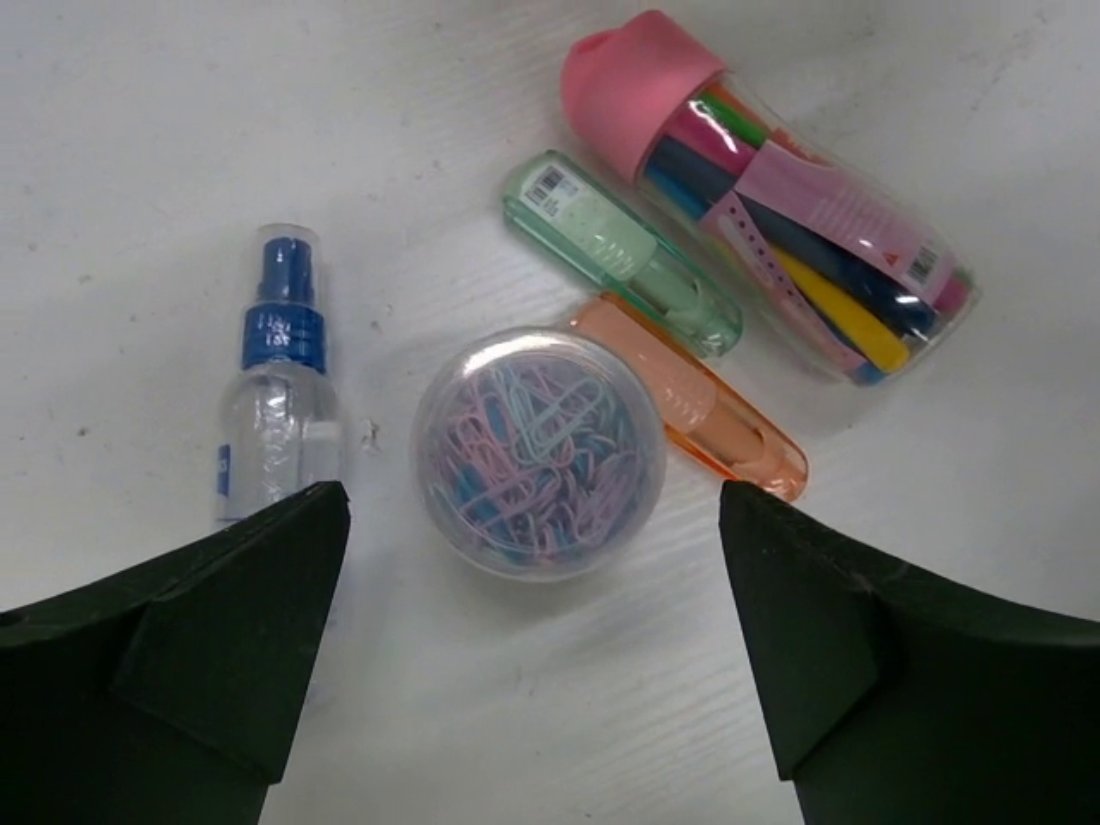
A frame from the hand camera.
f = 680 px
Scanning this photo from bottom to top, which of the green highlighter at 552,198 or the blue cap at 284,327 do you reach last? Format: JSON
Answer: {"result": "the green highlighter"}
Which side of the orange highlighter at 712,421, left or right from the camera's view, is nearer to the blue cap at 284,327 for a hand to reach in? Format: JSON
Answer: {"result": "left"}
